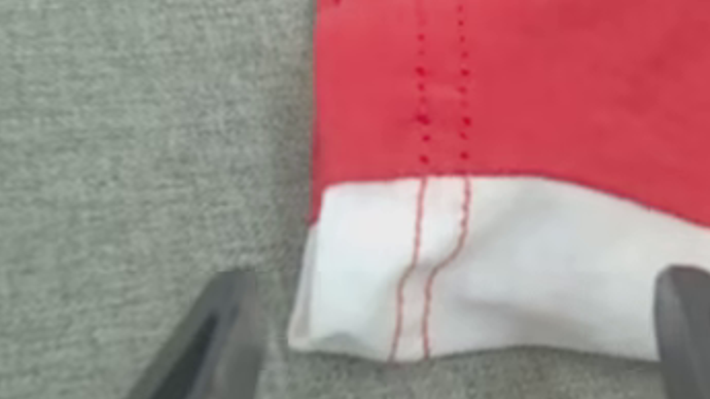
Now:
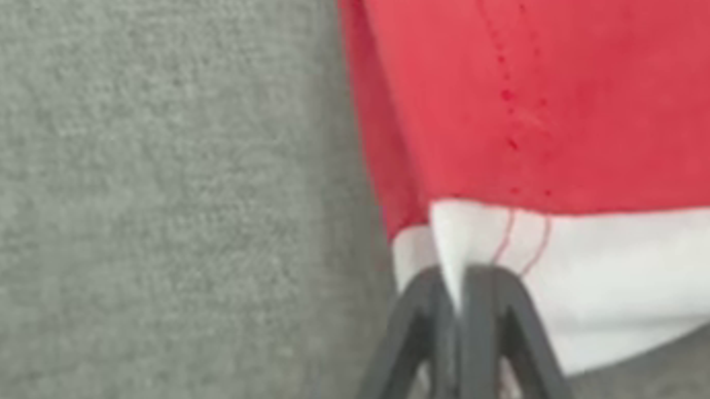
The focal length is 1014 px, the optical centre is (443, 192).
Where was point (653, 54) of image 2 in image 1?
out of view
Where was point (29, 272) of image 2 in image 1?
out of view
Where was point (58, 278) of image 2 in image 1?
out of view
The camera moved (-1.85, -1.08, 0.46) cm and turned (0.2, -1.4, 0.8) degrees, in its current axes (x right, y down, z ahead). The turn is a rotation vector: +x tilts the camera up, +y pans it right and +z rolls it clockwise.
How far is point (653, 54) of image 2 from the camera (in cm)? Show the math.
Same point in image 1: out of view, so can't triangulate
Depth: about 13.0 cm
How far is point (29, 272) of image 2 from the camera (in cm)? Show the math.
Same point in image 1: out of view, so can't triangulate
Depth: about 11.7 cm
